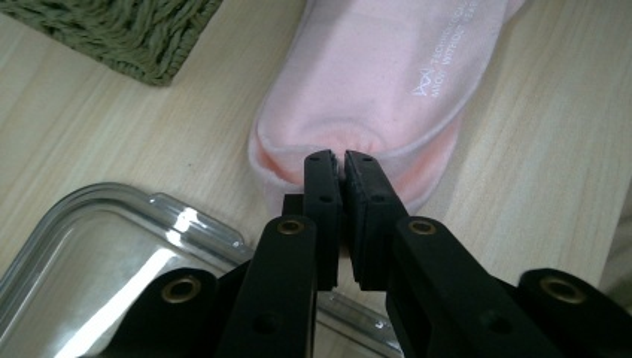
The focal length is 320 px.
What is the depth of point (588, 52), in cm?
14.0
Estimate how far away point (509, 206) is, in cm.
12.7
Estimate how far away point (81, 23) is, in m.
0.114
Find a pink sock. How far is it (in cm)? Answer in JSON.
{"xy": [377, 79], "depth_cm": 11.8}
